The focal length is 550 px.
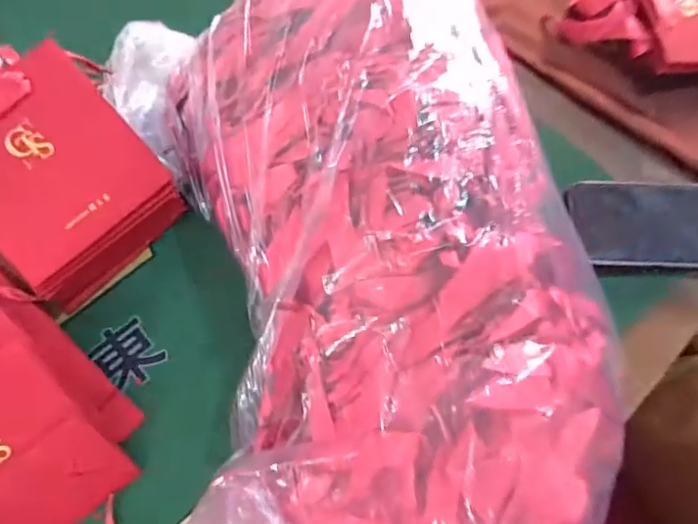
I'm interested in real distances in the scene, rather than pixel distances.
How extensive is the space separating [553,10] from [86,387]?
22.32 inches

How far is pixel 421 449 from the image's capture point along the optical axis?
0.327 metres

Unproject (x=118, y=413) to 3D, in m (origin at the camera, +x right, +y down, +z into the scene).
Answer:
(-0.187, 0.124, 0.432)

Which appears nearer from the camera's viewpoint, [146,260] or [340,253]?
[340,253]

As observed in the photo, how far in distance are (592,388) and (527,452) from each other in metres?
0.065

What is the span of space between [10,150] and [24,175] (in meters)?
0.021

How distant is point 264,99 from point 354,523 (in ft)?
0.960

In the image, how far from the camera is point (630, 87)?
568 mm

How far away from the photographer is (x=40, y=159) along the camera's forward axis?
44.0cm

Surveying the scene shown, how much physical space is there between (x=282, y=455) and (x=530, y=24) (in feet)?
1.587

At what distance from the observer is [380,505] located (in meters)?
0.321

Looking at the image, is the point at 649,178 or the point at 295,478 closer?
the point at 295,478

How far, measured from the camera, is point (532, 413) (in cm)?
32.4

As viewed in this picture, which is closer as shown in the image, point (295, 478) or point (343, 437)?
point (295, 478)

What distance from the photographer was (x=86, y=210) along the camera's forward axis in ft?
1.452

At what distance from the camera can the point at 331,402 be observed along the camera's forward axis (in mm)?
359

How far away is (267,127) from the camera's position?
398 mm

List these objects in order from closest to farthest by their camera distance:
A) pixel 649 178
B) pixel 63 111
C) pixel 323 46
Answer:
pixel 323 46, pixel 63 111, pixel 649 178

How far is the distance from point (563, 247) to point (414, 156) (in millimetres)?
138

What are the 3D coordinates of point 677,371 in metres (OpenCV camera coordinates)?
(0.343, 0.116, 0.563)

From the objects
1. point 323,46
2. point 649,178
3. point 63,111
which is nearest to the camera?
point 323,46

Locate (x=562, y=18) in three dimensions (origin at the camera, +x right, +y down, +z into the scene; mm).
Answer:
(212, -238, 579)

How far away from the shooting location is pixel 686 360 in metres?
0.558
